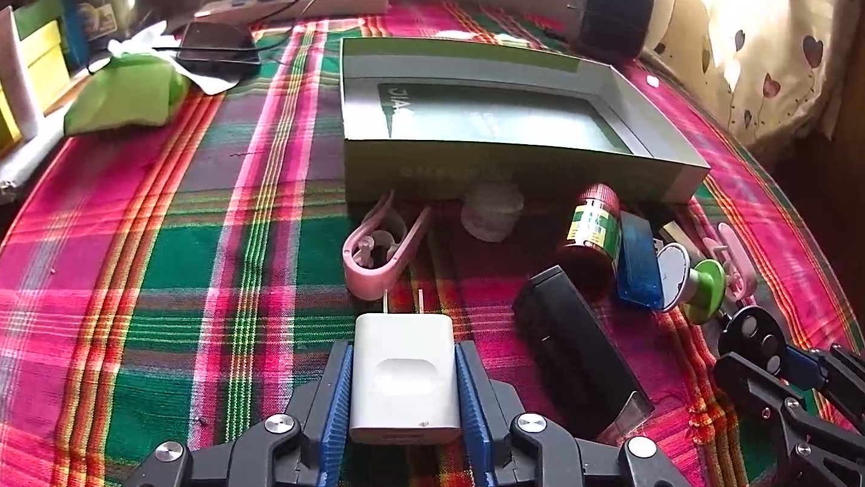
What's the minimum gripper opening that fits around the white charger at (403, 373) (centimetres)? 3.1 cm.
